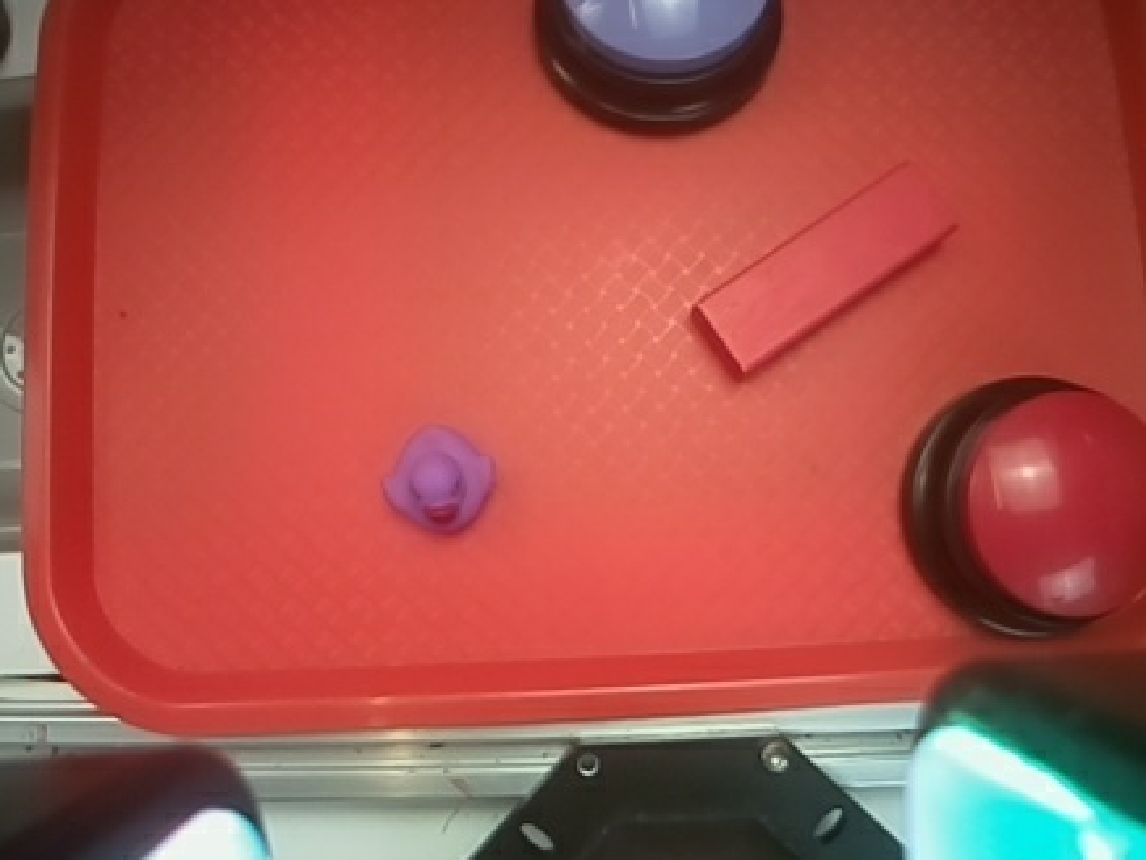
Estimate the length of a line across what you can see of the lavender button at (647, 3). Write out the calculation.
Physical span: about 8.6 cm
Edges: (536, 3), (780, 3)
Span in the image = 780 - 536 = 244 px
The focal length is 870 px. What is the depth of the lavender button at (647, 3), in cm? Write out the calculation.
Depth = focal length * physical span / span in the image = 870 * 8.6 / 244 = 30.7 cm
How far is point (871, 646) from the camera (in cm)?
29.4
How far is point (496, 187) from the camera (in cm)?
31.0
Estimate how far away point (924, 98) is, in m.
0.314
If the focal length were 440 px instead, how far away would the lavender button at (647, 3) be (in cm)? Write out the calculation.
Depth = focal length * physical span / span in the image = 440 * 8.6 / 244 = 15.5 cm
